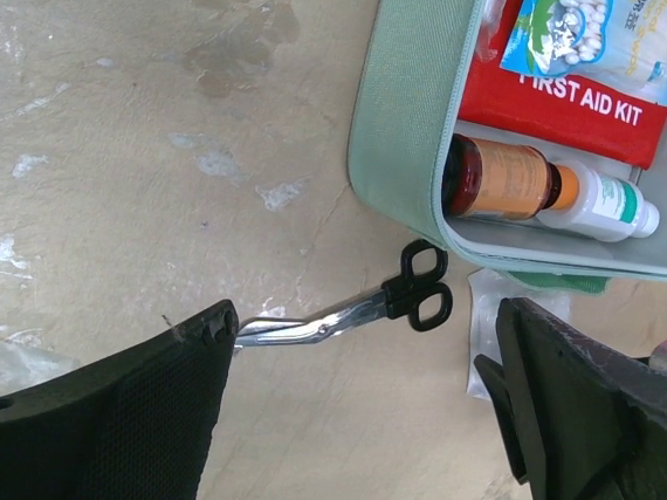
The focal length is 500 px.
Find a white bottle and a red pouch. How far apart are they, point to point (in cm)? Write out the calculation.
White bottle: at (611, 213), depth ≈ 32.1 cm
Red pouch: at (565, 110), depth ≈ 31.7 cm
Difference in the image plane ≈ 7.2 cm
Depth difference = 32.1 - 31.7 = 0.4 cm
Straight-line distance = √(difference in the image plane² + depth difference²) = √(7.2² + 0.4²) = 7.2 cm
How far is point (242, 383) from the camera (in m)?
0.28
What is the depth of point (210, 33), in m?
0.22
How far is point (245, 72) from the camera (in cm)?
23.6
